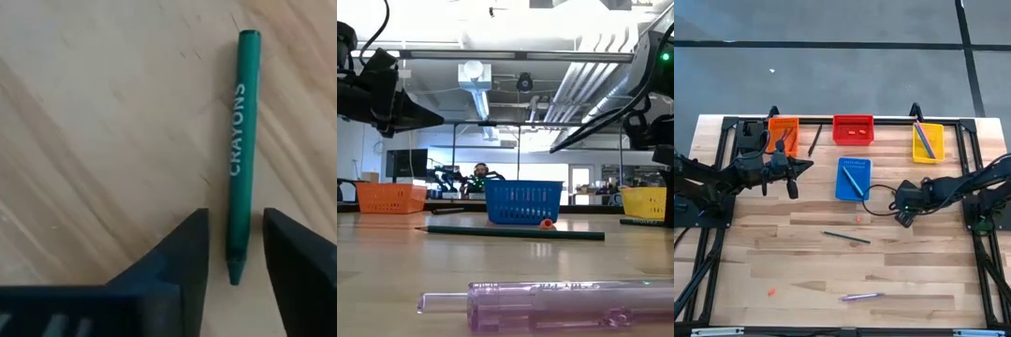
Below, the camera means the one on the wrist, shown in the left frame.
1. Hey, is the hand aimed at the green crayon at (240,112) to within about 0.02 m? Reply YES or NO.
NO.
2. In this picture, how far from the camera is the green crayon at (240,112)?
Around 0.098 m.
